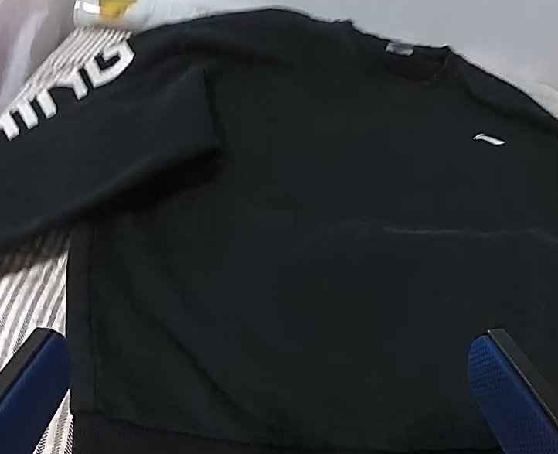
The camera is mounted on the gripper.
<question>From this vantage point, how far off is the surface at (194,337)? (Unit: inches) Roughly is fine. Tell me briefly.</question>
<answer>The surface at (194,337) sits 11 in from the camera.</answer>
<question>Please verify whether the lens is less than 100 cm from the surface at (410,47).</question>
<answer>yes</answer>
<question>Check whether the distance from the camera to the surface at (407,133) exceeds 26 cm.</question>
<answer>yes</answer>
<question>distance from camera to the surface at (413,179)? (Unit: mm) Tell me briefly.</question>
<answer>The surface at (413,179) lies at roughly 442 mm from the camera.</answer>
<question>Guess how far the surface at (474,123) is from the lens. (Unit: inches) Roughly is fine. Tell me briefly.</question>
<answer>The surface at (474,123) is at a depth of 22 in.</answer>
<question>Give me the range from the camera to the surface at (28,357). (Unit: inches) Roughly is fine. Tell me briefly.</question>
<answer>The camera sees the surface at (28,357) at a depth of 3 in.</answer>
